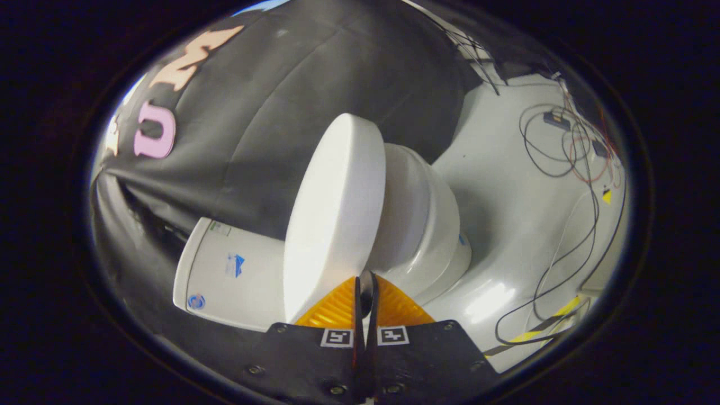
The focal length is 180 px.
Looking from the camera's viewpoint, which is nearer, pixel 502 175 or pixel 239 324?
pixel 239 324

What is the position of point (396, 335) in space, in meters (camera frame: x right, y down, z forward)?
(0.014, 0.064, 0.063)

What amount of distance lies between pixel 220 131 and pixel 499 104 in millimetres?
1172

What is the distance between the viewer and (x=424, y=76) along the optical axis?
1.545 ft

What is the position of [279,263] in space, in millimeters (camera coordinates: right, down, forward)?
(-244, 177, 470)

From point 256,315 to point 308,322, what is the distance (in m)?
0.378

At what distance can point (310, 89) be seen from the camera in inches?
17.51

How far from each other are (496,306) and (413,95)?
791 millimetres

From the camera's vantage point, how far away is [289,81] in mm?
406

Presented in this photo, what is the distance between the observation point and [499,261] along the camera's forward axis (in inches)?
14.79

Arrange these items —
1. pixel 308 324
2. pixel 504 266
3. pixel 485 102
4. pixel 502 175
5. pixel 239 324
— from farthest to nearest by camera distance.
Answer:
pixel 485 102 > pixel 502 175 > pixel 504 266 > pixel 239 324 > pixel 308 324

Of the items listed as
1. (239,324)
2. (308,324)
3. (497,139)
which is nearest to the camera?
(308,324)

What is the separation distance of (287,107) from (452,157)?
68.6 cm

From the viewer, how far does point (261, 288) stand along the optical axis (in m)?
0.372

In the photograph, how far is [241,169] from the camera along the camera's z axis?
1.885ft

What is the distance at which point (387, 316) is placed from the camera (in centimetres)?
8.6

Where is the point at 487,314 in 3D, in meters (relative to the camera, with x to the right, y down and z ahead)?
(0.311, 0.305, 0.313)

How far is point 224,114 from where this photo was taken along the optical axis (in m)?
0.409

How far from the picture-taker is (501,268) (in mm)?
360

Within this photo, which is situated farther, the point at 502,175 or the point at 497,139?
the point at 497,139

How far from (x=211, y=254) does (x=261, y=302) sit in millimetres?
191

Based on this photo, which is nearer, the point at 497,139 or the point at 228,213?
the point at 497,139

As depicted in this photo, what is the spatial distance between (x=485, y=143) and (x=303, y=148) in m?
0.702
